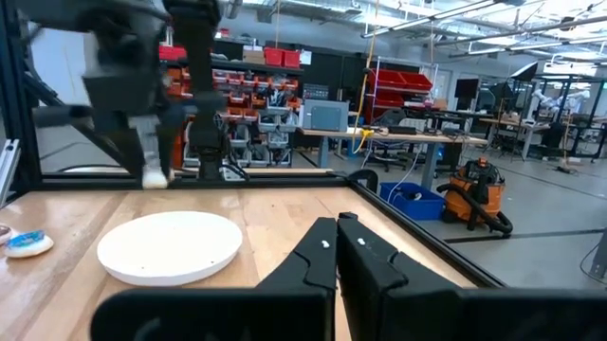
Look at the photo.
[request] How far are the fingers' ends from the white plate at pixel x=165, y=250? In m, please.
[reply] 0.410 meters
